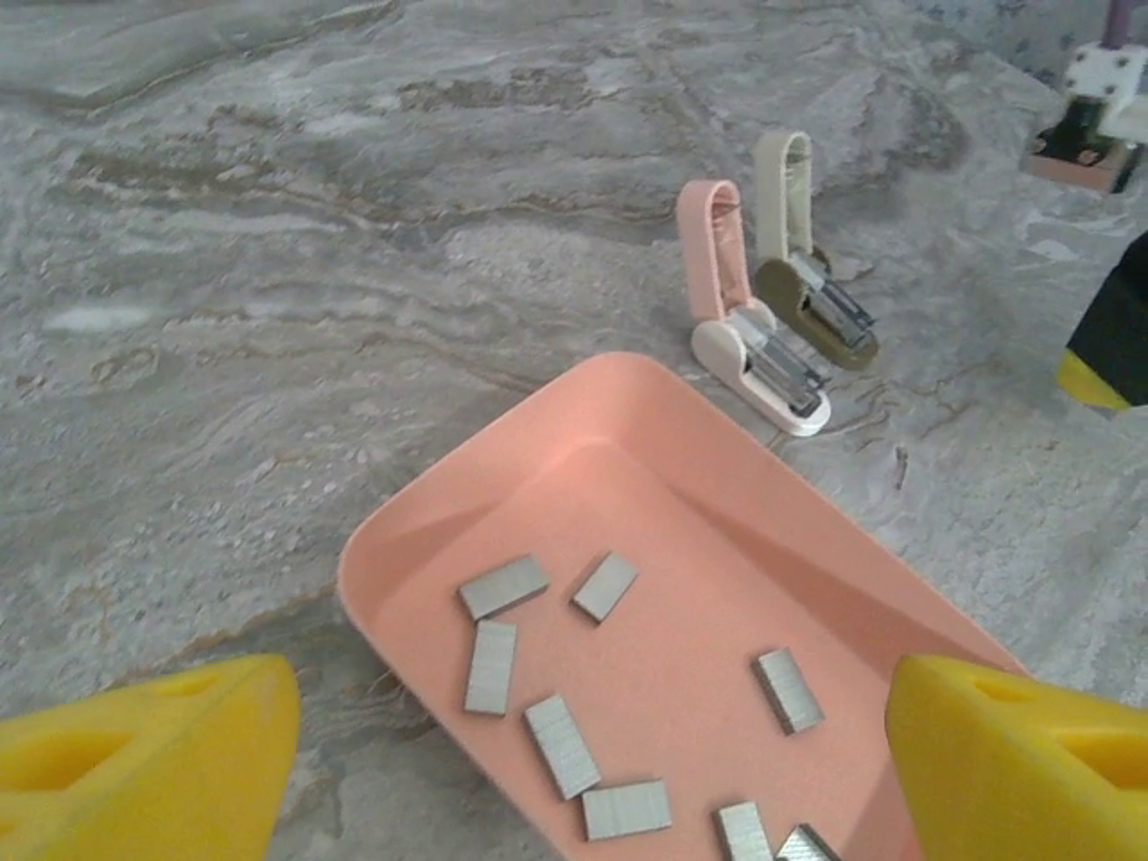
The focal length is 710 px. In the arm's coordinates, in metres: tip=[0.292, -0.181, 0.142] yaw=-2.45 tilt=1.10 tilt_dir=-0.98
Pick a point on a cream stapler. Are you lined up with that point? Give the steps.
Cream stapler: at (736, 341)
Going straight down, the gripper lands at: (504, 828)
Gap right in the image ~ 0.079 m
Gap up in the image ~ 0.176 m
Image right, in the arm's axes = (cos(yaw), sin(yaw)) = (cos(-2.45), sin(-2.45)) = (-0.770, -0.638)
Image up, in the arm's axes = (-sin(yaw), cos(yaw)) = (0.638, -0.770)
Move = gap right * image right + gap up * image up = 0.079 * (-0.770, -0.638) + 0.176 * (0.638, -0.770) = (0.051, -0.186) m
Target = tip + move = (0.292, -0.181) + (0.051, -0.186) = (0.343, -0.367) m
Distance to move = sqrt(0.051**2 + (-0.186)**2) = 0.193 m
Lined up (within 0.02 m)? 0.193 >= 0.02, so no
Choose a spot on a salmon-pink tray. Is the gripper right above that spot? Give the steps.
Salmon-pink tray: at (619, 461)
Going straight down, the gripper lands at: (504, 828)
Gap right in the image ~ 0.034 m
Gap up in the image ~ 0.125 m
Image right, in the arm's axes = (cos(yaw), sin(yaw)) = (cos(-2.45), sin(-2.45)) = (-0.770, -0.638)
Image up, in the arm's axes = (-sin(yaw), cos(yaw)) = (0.638, -0.770)
Move = gap right * image right + gap up * image up = 0.034 * (-0.770, -0.638) + 0.125 * (0.638, -0.770) = (0.054, -0.118) m
Target = tip + move = (0.292, -0.181) + (0.054, -0.118) = (0.346, -0.299) m
Distance to move = sqrt(0.054**2 + (-0.118)**2) = 0.130 m
Lined up (within 0.02 m)? 0.130 >= 0.02, so no
